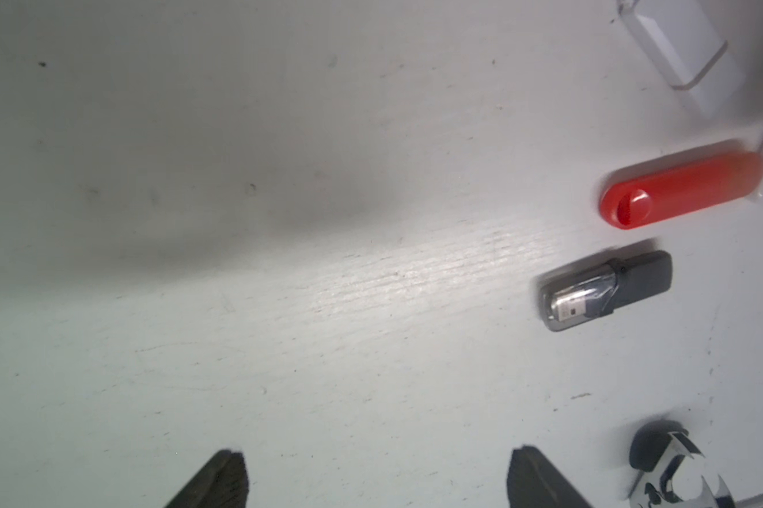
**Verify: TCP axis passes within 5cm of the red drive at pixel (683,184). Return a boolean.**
False

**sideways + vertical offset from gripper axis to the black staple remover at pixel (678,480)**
The in-plane displacement from the gripper axis to the black staple remover at pixel (678,480) amounts to 5.7in to the right and 3.7in down.

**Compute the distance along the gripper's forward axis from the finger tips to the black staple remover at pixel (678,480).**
2.3in.

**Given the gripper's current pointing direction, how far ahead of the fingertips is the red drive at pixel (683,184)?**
Close to 3.0in.

